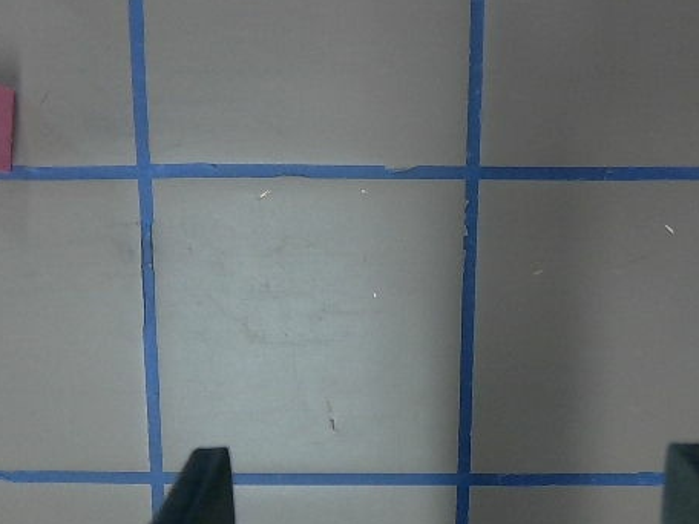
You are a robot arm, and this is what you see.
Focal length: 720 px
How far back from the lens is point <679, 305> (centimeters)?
52.7 centimeters
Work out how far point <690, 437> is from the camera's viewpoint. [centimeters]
54.0 centimeters
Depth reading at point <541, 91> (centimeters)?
51.2 centimeters
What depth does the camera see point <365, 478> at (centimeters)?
55.8 centimeters
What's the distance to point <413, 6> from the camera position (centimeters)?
51.0 centimeters
